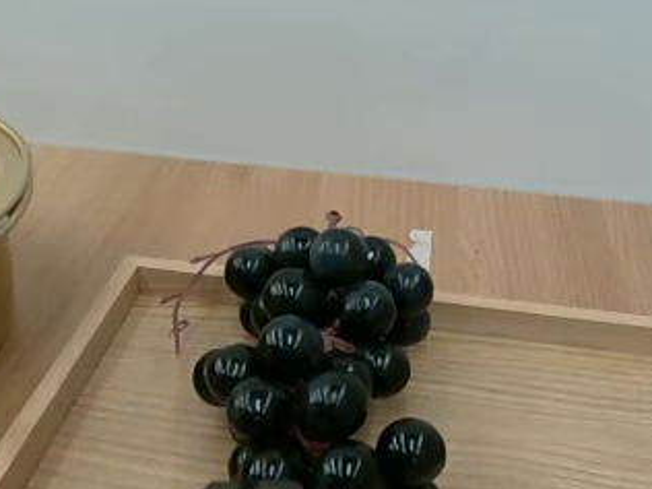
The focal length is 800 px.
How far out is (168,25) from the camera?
0.453 metres

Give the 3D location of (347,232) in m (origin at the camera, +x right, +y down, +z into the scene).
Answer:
(0.008, -0.004, 0.286)

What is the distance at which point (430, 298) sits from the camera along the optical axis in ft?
0.975

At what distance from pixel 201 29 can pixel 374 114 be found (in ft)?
0.350

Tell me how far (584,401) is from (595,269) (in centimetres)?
11.4

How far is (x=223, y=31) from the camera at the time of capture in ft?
1.478

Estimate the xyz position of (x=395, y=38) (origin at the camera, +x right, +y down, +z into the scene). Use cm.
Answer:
(3.7, -11.0, 43.8)

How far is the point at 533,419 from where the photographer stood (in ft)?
0.977

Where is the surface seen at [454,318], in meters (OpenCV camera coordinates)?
(0.055, 0.032, 0.338)

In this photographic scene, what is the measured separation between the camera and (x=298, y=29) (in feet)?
1.455

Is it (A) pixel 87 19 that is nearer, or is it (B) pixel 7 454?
(B) pixel 7 454

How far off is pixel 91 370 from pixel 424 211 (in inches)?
8.39

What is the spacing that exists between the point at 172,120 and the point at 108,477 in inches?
10.43

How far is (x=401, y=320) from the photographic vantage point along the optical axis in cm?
30.4

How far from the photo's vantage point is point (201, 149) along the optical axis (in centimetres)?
49.1

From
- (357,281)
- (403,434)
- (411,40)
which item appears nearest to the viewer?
(403,434)

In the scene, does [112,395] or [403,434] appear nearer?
[403,434]

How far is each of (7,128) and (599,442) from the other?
0.270 m

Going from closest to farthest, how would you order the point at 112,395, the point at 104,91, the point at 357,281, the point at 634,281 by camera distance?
the point at 357,281 < the point at 112,395 < the point at 634,281 < the point at 104,91

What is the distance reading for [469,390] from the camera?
310 mm

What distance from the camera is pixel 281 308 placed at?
27.6 cm

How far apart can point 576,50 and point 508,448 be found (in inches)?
9.27

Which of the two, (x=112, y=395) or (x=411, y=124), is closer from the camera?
(x=112, y=395)
